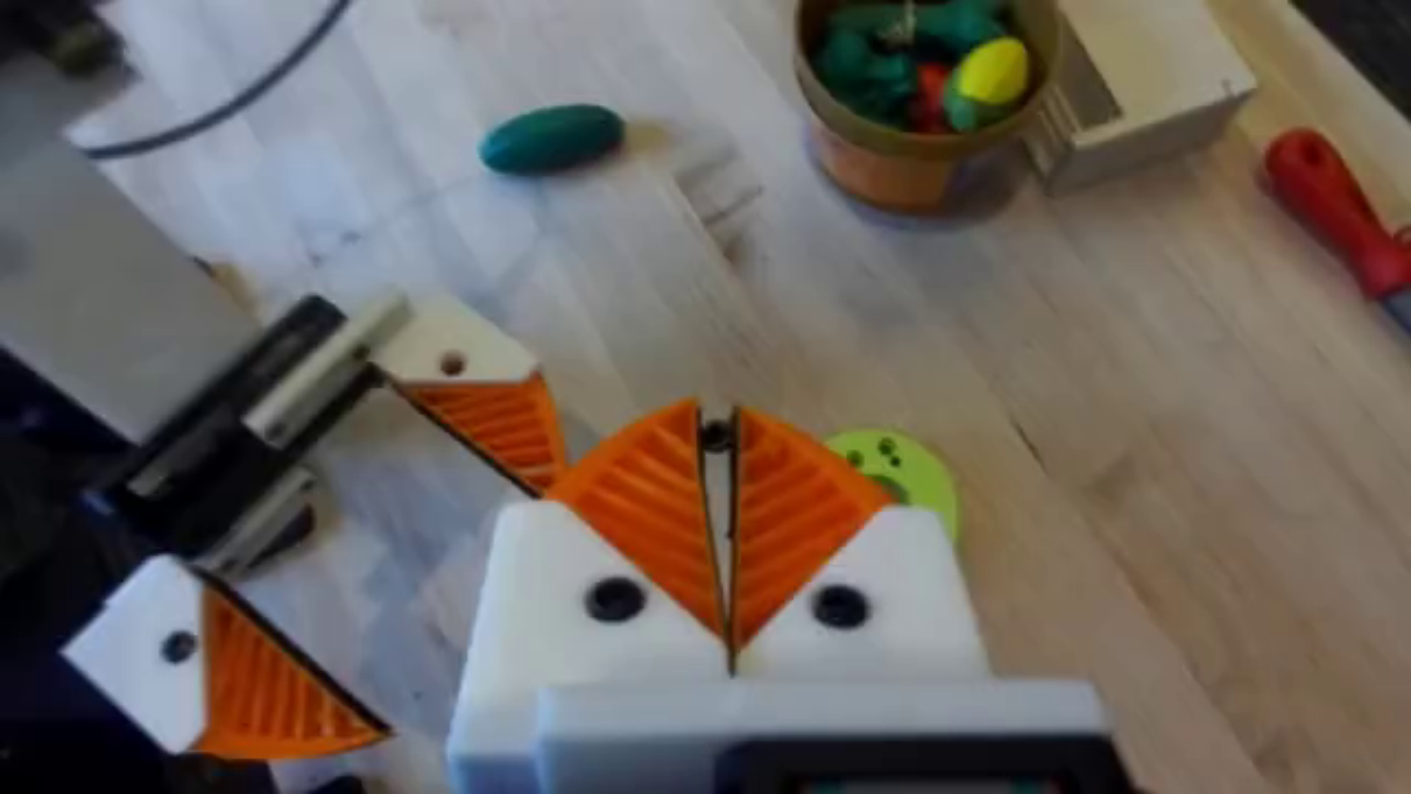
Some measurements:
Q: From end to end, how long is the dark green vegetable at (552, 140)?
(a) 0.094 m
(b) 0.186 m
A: a
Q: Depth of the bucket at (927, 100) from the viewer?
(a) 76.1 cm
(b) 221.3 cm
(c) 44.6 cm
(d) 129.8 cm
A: c
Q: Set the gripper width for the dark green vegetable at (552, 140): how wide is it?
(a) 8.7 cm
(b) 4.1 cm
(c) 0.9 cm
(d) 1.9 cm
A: b
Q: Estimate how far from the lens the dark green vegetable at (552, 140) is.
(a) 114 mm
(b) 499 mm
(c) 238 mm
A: b
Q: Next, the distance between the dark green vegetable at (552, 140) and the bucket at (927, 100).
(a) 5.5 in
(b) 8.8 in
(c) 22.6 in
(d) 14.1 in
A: b
